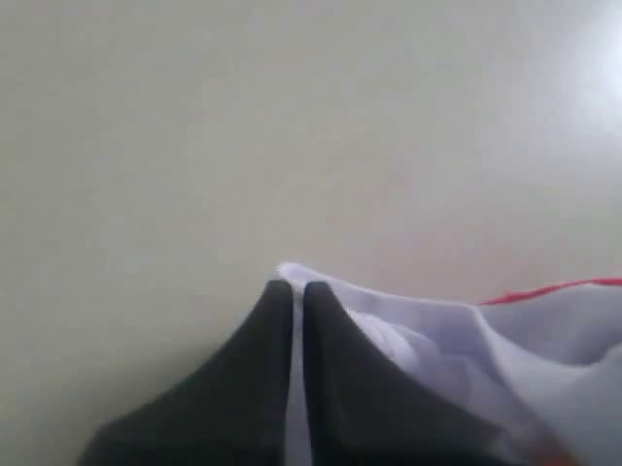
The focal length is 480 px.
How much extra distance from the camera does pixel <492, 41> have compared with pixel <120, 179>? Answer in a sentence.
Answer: Along the depth axis, pixel <492, 41> lies beyond pixel <120, 179> by 0.073 metres.
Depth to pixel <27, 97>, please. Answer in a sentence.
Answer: Pixel <27, 97> has a depth from the camera of 0.158 metres.
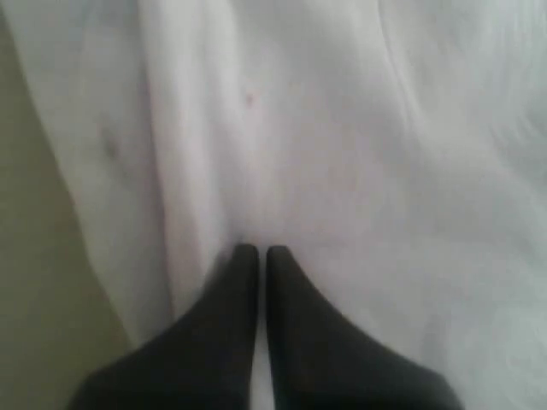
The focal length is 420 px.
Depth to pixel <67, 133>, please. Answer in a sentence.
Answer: Pixel <67, 133> has a depth from the camera of 0.108 metres.
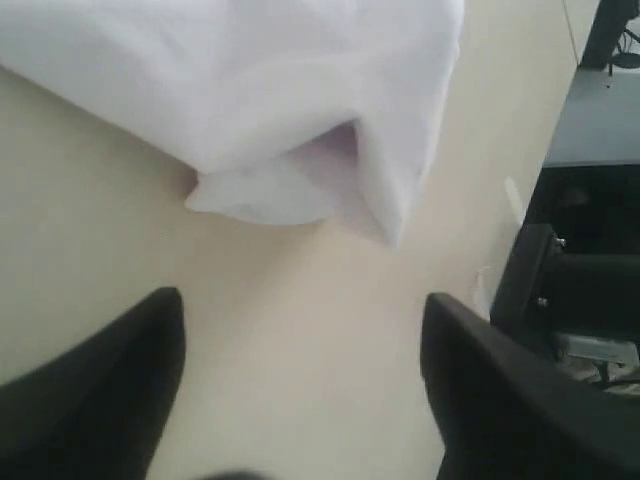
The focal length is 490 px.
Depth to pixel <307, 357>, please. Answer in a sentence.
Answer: Pixel <307, 357> has a depth from the camera of 0.239 metres.
